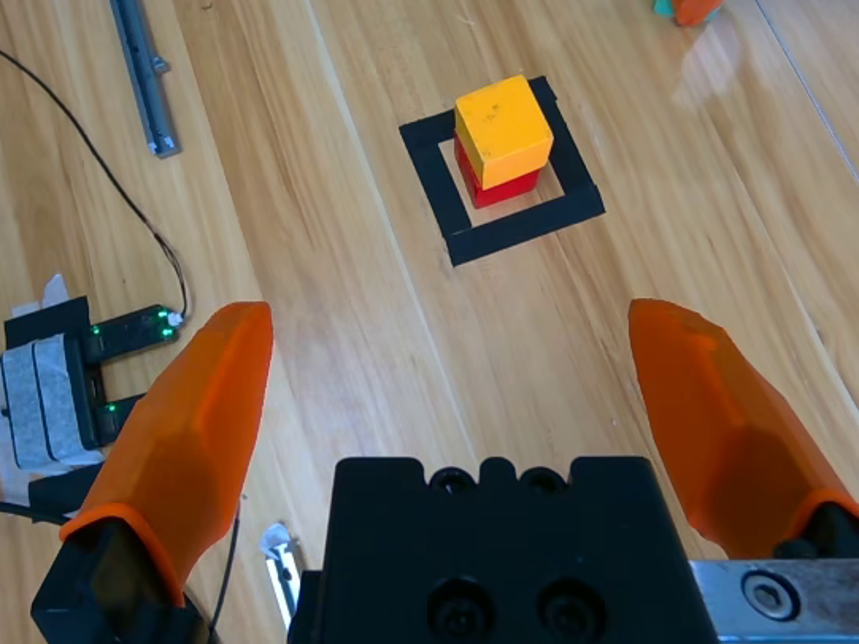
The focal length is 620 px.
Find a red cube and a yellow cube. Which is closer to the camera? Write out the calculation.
Red cube: at (497, 184), depth ≈ 35.5 cm
Yellow cube: at (504, 129), depth ≈ 32.2 cm
Comparison: 32.2 < 35.5
Answer: yellow cube
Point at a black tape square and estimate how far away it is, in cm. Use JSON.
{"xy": [437, 184], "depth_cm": 40.2}
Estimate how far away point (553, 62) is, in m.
0.415
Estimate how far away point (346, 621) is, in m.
0.063
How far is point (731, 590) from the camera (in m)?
0.072
